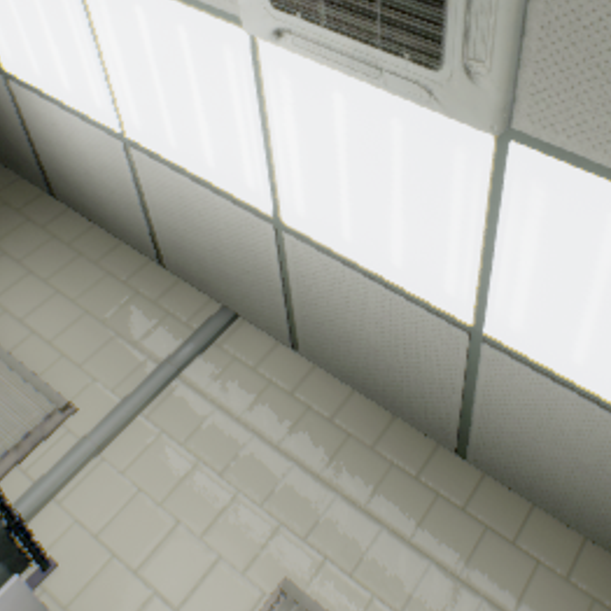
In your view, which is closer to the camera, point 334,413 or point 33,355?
point 334,413

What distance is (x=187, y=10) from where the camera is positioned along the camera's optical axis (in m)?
2.68

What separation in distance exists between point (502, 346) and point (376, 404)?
1153 mm

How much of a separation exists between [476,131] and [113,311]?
277 cm

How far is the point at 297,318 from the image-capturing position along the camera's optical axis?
3809 mm

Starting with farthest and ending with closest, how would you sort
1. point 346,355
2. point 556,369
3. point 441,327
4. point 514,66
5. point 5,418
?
point 5,418, point 346,355, point 441,327, point 556,369, point 514,66

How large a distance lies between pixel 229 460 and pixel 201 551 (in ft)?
1.32

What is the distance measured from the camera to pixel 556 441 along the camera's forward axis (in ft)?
9.94

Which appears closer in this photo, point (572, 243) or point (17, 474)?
point (572, 243)

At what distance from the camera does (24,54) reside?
3.85m

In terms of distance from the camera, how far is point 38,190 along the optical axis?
5046 millimetres

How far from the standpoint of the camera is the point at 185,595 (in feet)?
11.4

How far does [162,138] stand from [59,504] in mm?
1690

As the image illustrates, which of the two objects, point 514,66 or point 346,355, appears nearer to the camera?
point 514,66

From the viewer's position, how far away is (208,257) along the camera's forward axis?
402cm

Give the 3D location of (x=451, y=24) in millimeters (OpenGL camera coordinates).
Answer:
(385, 742, -1844)

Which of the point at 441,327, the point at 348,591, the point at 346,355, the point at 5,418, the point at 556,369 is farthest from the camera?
the point at 5,418

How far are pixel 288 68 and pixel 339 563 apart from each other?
6.92ft

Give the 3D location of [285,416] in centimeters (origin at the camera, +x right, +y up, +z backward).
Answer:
(-7, -50, -391)

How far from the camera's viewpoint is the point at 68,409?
4024 millimetres

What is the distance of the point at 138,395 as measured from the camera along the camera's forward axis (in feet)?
13.1

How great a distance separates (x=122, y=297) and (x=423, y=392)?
1.88 metres

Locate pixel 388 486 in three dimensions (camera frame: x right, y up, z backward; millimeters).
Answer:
(400, -783, -3644)
